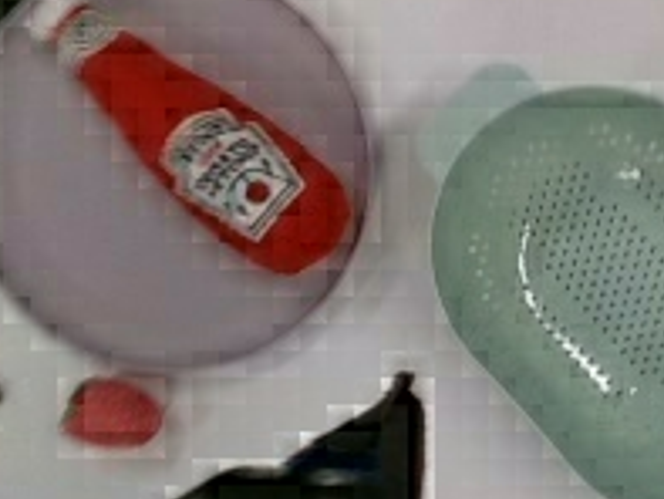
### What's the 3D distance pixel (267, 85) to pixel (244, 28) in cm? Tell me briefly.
Around 3.2 centimetres, point to point.

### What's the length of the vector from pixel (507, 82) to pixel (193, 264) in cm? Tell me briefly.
About 19.5 centimetres apart.

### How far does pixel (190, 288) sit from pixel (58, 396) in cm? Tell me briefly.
Around 10.3 centimetres, point to point.

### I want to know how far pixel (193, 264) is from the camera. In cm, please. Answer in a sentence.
The camera is 56.5 centimetres from pixel (193, 264).

